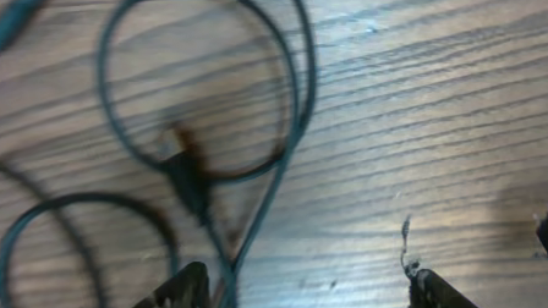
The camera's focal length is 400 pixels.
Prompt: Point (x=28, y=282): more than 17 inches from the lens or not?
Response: No

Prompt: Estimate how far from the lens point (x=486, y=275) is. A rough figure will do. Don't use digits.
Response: Nine inches

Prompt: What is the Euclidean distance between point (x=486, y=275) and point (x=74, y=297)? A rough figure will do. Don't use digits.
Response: Nine inches

